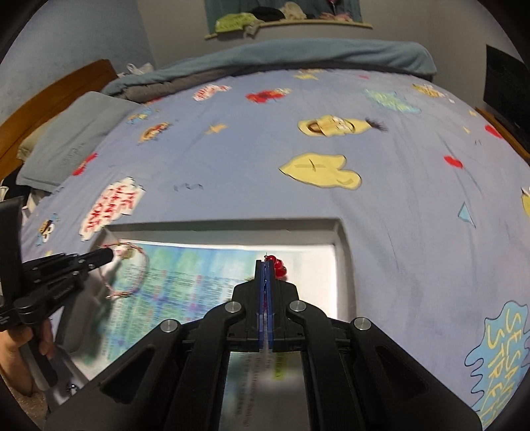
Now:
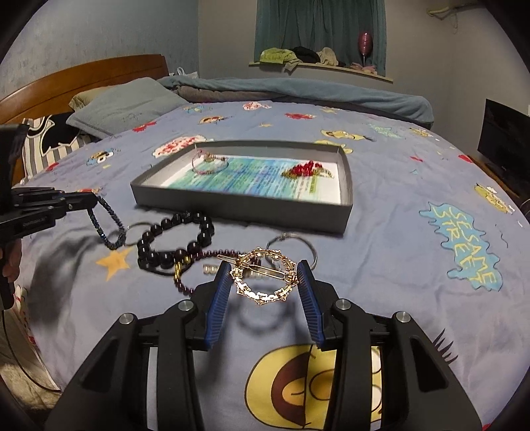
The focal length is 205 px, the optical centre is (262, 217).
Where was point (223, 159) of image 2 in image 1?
[143, 252]
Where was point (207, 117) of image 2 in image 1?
[150, 128]
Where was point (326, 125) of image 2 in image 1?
[306, 106]
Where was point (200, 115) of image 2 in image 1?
[143, 127]
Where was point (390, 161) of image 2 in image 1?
[425, 191]
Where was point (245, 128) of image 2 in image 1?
[187, 145]
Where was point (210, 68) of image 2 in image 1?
[164, 54]
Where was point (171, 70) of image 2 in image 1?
[120, 70]
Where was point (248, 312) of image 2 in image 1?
out of view
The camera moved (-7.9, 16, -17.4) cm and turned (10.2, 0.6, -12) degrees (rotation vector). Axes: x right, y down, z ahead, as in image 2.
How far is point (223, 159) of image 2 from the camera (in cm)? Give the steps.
Match in image 1: (143, 252)
Lens distortion: too large to triangulate
Estimated depth ≈ 37.7 cm
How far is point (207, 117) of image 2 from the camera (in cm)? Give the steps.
Match in image 1: (150, 128)
Lens distortion: too large to triangulate
Estimated depth ≈ 75.0 cm
